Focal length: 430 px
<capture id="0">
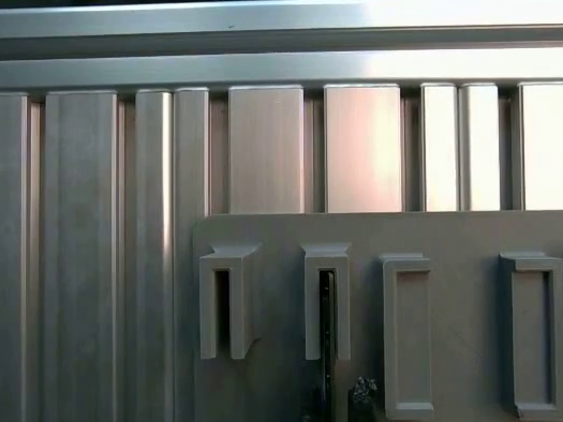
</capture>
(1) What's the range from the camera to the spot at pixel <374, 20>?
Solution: Around 17.2cm.
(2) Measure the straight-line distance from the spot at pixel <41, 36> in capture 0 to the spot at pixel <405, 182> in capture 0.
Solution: Looks like 16.6cm.
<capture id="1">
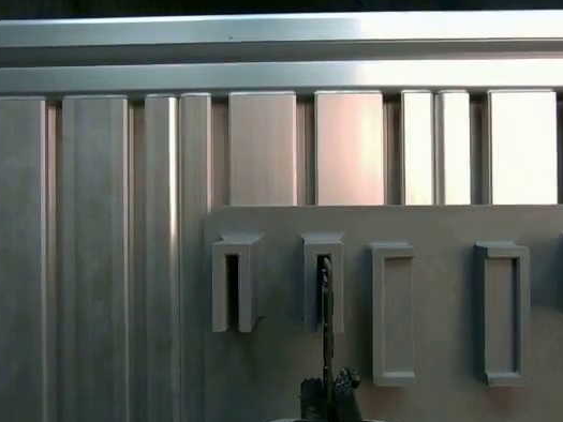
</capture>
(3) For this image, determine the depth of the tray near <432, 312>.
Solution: Close to 18.5cm.
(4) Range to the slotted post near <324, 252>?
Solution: I'd estimate 17.4cm.
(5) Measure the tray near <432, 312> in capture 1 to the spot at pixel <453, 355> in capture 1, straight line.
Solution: It's about 2.1cm.
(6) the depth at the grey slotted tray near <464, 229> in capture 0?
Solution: The camera is 16.5cm from the grey slotted tray near <464, 229> in capture 0.
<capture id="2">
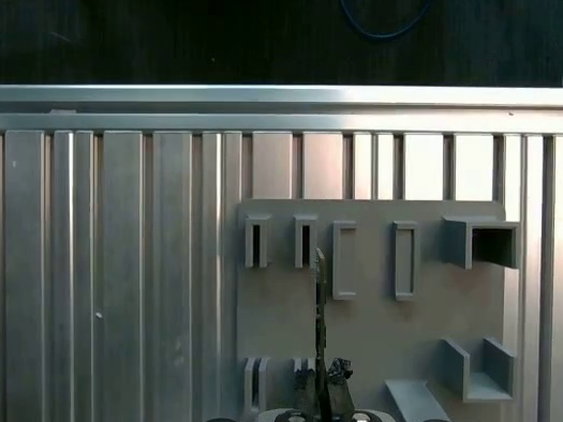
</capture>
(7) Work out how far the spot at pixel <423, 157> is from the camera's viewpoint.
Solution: About 33.0cm from the camera.
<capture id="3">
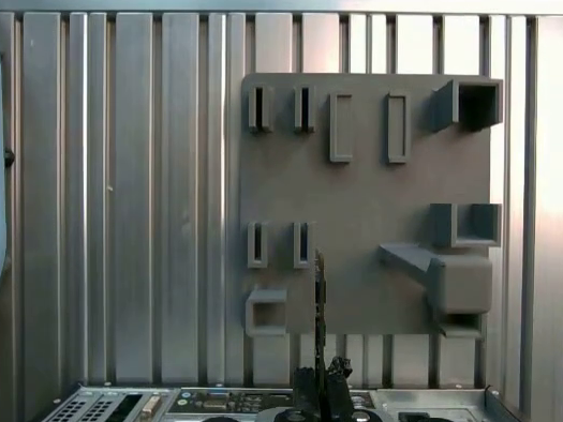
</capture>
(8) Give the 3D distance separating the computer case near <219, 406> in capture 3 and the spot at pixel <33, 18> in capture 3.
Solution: Somewhere around 35.1cm.
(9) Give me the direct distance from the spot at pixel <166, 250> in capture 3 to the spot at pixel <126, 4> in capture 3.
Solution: About 21.0cm.
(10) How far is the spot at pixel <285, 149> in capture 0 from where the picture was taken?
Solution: 17.5cm or so.
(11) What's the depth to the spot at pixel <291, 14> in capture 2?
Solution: That's 110.8cm.
